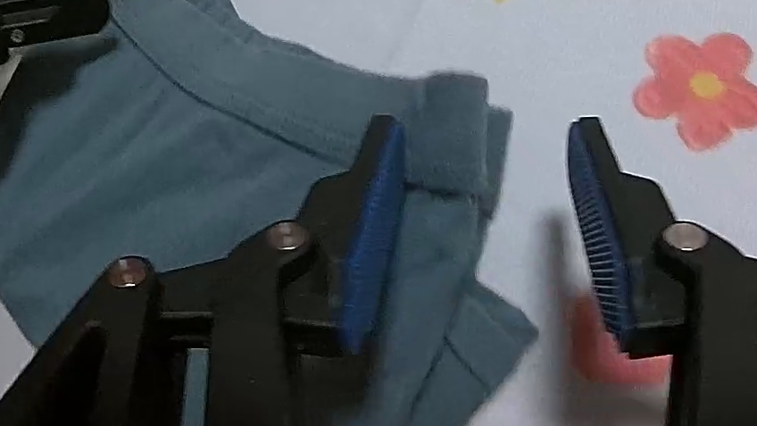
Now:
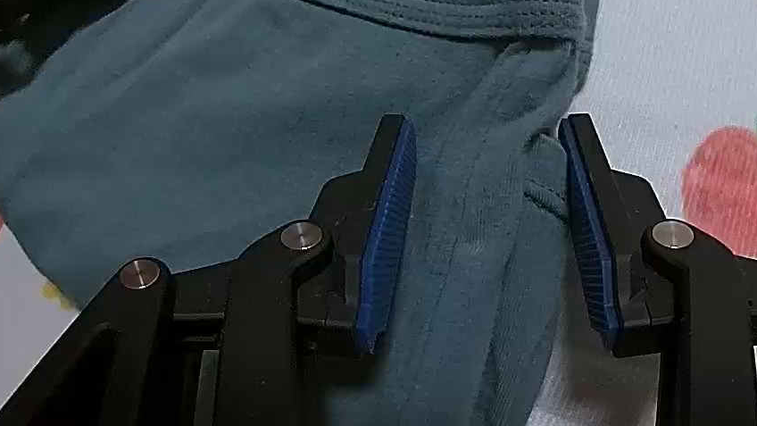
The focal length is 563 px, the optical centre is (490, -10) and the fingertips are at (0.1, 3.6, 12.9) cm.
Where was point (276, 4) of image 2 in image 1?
[223, 123]
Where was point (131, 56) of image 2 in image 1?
[96, 155]
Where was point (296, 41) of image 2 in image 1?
[240, 162]
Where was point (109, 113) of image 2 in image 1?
[78, 211]
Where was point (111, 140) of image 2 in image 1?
[81, 238]
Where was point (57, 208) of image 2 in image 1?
[41, 296]
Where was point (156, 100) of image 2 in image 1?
[119, 201]
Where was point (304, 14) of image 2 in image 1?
[247, 137]
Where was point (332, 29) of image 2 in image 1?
[270, 155]
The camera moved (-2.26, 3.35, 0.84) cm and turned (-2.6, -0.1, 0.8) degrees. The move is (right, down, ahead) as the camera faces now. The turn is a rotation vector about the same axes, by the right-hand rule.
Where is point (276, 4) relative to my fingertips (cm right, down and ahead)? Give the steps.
Same point in image 1: (223, 123)
Lens distortion: too large to triangulate
Depth: about 16.4 cm
Right of the camera: about -6.6 cm
Down from the camera: about 0.4 cm
From the fingertips = (right, down, depth) - fingertips = (-6.6, 0.4, 16.4) - (0.1, 3.6, 12.9) = (-6.7, -3.2, 3.5) cm
If I closed now, would that point be between the fingertips? no
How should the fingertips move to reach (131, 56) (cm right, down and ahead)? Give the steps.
Same point in image 1: (96, 155)
Lens distortion: too large to triangulate
Depth: about 15.8 cm
Right of the camera: about -11.9 cm
Down from the camera: about 2.2 cm
From the fingertips = (right, down, depth) - fingertips = (-11.9, 2.2, 15.8) - (0.1, 3.6, 12.9) = (-12.0, -1.4, 2.9) cm
If I closed now, would that point be between the fingertips? no
